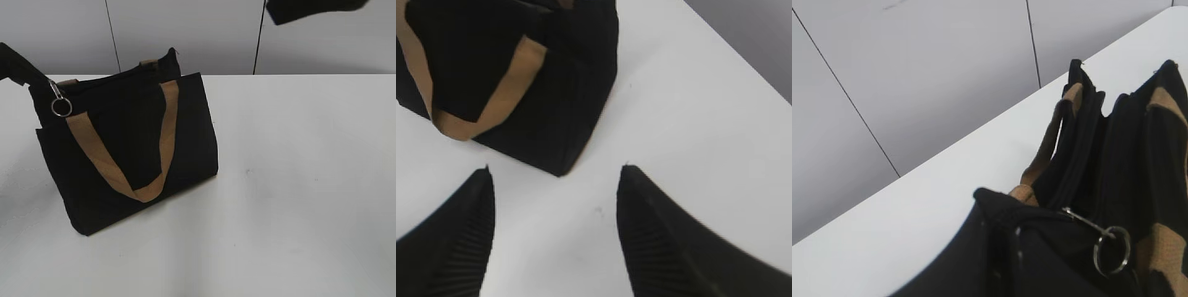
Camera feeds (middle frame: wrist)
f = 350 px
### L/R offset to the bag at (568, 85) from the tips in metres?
0.014 m right

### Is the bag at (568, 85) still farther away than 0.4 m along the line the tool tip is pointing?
No

